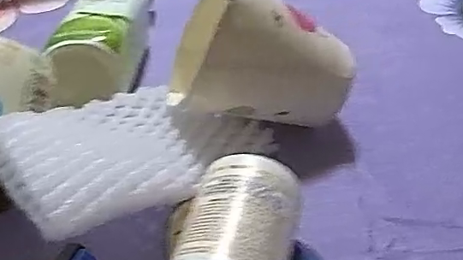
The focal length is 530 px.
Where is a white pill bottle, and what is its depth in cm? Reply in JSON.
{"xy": [232, 244], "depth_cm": 19.5}
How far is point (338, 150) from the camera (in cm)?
29.9
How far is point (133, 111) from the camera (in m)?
0.268
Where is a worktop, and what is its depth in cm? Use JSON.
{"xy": [456, 201], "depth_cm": 27.1}
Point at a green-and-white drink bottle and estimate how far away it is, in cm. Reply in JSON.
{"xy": [95, 22], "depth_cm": 30.1}
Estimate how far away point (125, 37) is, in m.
0.305
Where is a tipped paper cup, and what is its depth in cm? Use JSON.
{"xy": [258, 55], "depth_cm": 26.0}
